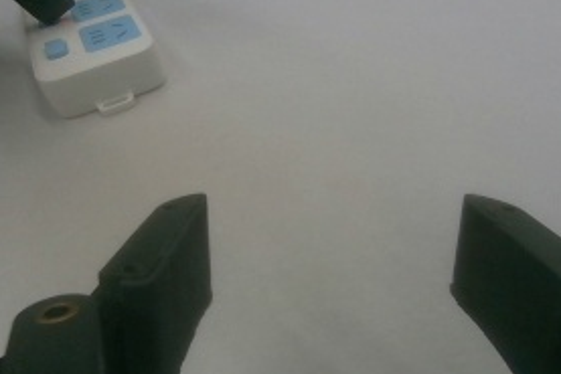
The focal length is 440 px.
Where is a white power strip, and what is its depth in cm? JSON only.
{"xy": [94, 59], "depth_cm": 24.3}
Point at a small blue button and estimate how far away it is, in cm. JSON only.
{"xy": [55, 47], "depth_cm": 25.2}
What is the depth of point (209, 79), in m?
0.271
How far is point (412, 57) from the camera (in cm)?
27.3
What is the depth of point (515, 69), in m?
0.259
